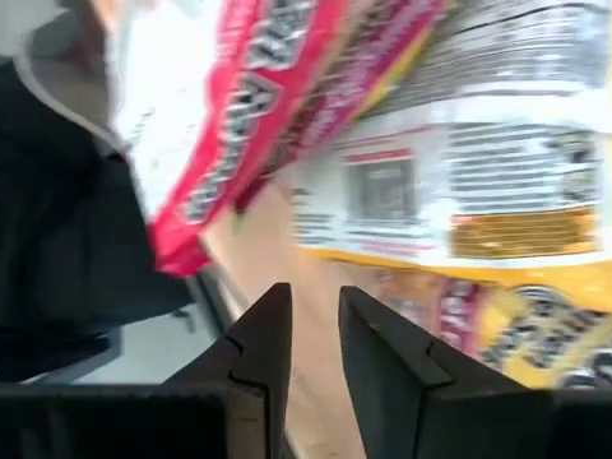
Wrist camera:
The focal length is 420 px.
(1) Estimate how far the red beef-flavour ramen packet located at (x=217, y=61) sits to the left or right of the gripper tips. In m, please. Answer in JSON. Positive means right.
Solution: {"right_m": -0.024}
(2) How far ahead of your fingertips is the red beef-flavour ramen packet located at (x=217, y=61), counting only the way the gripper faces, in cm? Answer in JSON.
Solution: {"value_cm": 0.6}
